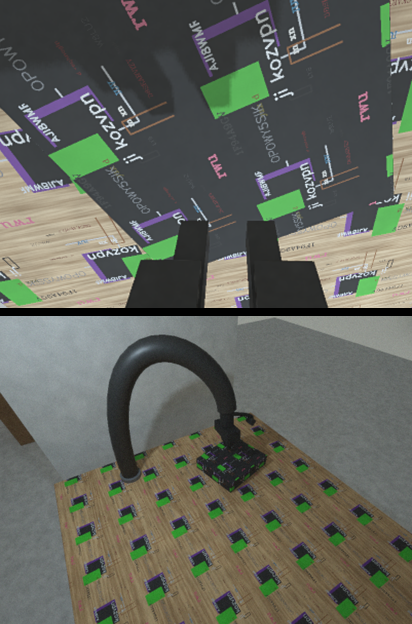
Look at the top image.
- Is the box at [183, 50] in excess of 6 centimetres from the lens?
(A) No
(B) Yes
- B
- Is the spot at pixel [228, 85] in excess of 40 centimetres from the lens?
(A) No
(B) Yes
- A
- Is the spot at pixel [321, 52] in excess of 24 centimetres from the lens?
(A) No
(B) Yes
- A
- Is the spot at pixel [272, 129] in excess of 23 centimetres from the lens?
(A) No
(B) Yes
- A
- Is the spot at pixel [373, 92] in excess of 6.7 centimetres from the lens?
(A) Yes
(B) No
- A
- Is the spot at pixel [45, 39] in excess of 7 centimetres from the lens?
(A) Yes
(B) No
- A
